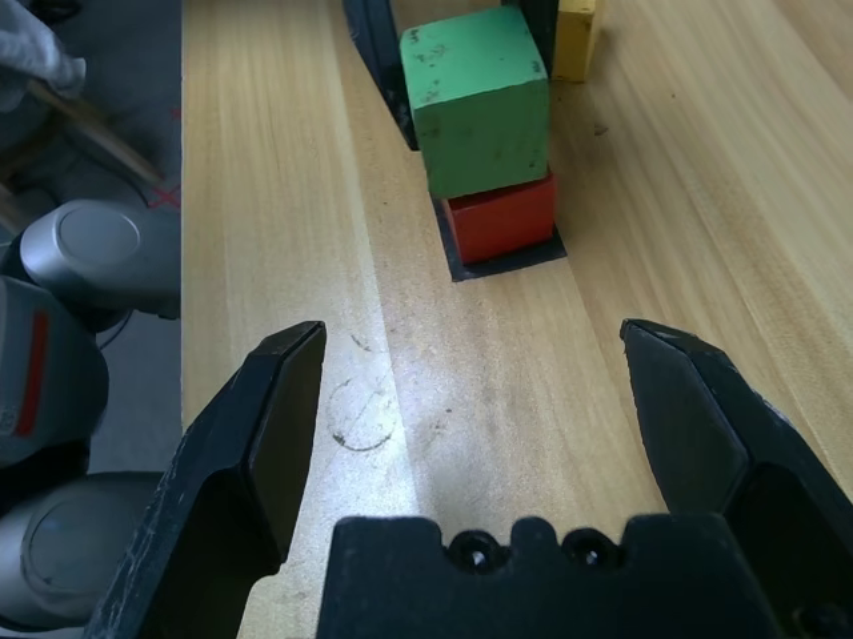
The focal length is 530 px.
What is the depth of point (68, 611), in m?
0.31
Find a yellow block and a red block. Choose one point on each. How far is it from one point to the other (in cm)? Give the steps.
Yellow block: at (576, 35), depth: about 23.0 cm
Red block: at (503, 216), depth: about 19.6 cm
Difference across the image: about 9.5 cm
Depth difference = 23.0 - 19.6 = 3.4 cm
Total distance = sqrt(difference across the image^2 + depth difference^2) = sqrt(9.5^2 + 3.4^2) = 10.1 cm
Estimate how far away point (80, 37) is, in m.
1.62
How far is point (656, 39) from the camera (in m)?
0.26
